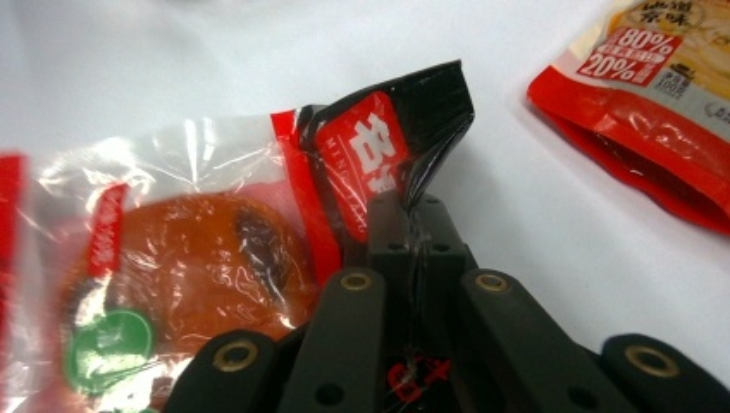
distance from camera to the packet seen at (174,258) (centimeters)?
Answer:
It's about 9.3 cm away.
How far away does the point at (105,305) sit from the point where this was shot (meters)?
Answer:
0.088 m or so.
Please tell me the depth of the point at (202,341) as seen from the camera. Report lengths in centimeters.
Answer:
Depth: 8.1 cm.
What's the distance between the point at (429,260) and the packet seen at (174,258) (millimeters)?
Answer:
Around 63 mm, point to point.
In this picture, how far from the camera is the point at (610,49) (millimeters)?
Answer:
Approximately 138 mm.
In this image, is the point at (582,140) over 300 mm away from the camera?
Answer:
no
